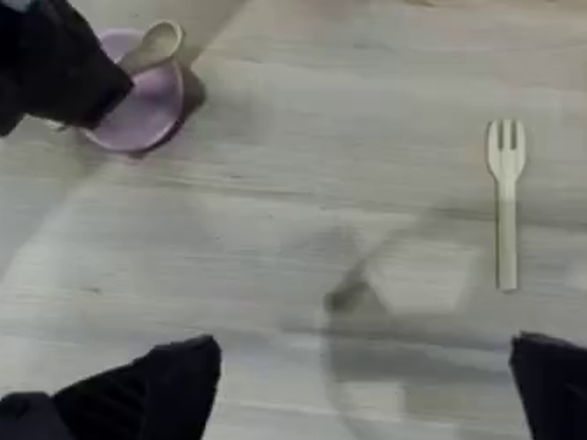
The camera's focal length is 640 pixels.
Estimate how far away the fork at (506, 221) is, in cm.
42.7
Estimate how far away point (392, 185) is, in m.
0.437
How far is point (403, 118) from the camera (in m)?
0.432
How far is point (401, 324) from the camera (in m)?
0.446
